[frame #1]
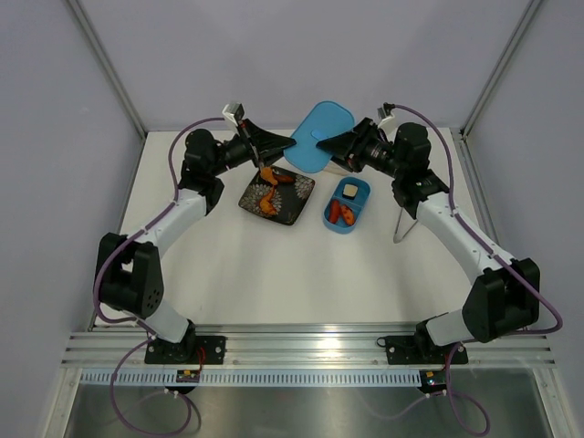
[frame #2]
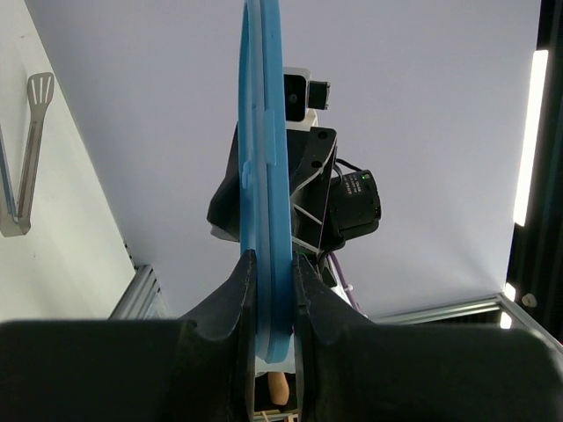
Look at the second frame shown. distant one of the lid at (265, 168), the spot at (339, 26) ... The spot at (339, 26)
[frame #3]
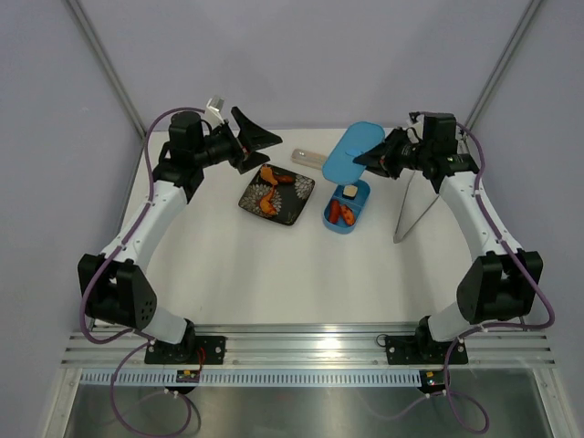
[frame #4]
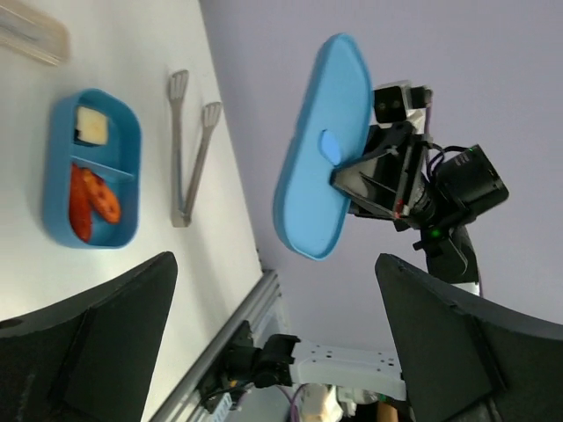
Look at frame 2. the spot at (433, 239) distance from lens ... 889 mm
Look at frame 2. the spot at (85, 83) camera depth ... 683 mm
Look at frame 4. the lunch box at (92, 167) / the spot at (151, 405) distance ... 347 mm
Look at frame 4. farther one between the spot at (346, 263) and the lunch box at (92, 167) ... The spot at (346, 263)
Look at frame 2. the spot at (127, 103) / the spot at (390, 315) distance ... 861 mm
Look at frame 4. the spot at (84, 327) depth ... 78 mm
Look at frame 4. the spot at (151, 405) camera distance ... 493 mm
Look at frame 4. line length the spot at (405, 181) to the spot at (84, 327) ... 323 mm
